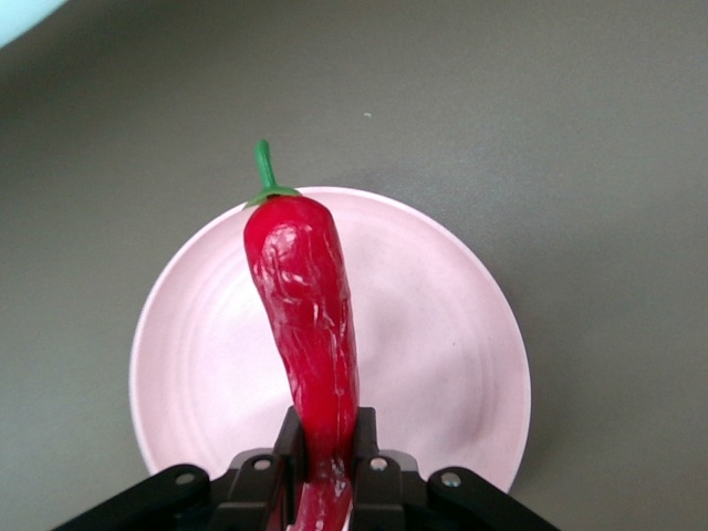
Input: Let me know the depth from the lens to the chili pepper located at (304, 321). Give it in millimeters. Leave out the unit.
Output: 127
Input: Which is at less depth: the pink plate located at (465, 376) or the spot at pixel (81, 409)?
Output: pink plate located at (465, 376)
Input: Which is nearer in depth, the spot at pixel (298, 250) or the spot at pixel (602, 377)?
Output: spot at pixel (298, 250)
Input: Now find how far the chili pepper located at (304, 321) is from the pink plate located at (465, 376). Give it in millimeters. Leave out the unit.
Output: 118
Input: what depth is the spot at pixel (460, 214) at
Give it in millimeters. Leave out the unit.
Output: 223
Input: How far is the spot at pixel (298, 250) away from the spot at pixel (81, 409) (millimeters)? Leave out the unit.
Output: 215
